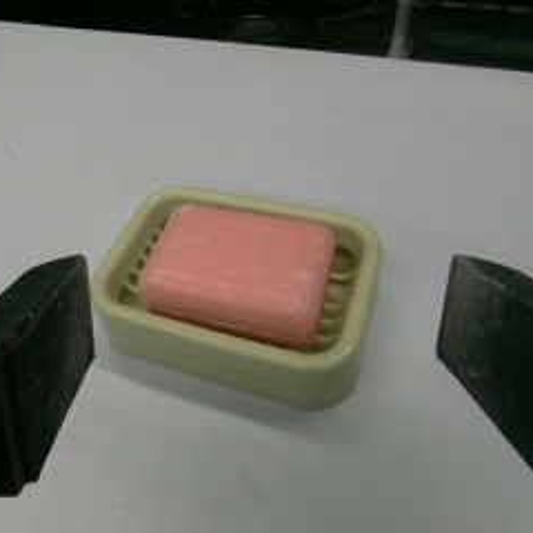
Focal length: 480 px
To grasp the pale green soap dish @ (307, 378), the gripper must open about 4.7 inches.
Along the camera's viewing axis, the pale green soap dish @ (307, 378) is 7.3 inches out.
